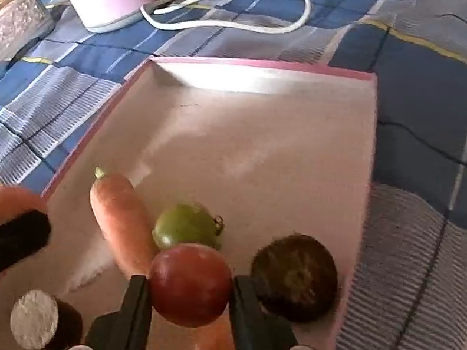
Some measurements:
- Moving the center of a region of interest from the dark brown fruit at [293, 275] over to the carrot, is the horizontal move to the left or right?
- left
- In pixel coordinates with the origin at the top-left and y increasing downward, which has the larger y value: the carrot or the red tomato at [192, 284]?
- the red tomato
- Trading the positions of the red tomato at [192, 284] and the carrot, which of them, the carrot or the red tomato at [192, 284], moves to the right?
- the carrot
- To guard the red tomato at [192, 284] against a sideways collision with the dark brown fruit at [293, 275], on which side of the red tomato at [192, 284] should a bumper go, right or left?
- right
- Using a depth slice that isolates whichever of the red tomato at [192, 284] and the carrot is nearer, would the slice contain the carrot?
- no
